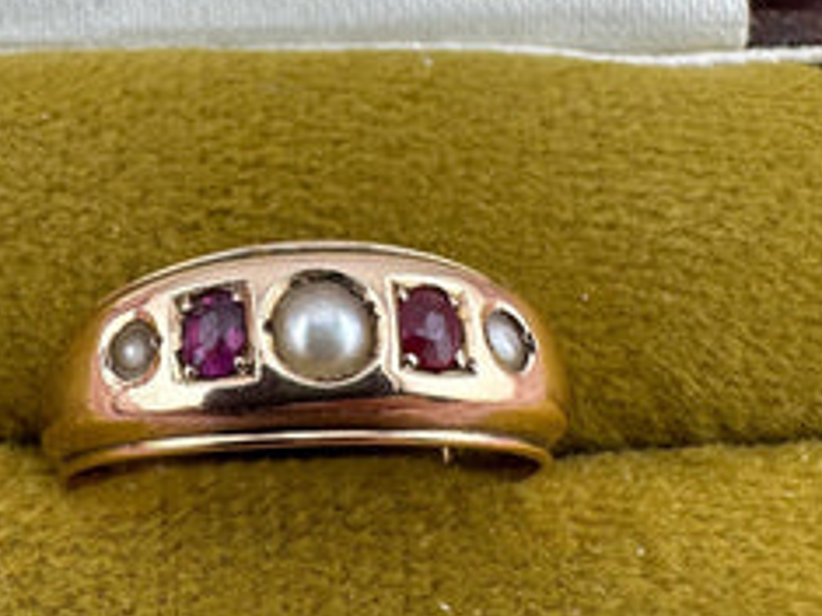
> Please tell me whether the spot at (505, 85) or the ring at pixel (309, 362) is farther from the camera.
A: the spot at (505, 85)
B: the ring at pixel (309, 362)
A
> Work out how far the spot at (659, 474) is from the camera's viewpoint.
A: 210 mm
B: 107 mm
B
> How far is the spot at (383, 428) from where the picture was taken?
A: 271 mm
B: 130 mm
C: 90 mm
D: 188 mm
C
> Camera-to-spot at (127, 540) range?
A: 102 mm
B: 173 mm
A
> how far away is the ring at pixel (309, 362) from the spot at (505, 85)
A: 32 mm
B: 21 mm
A
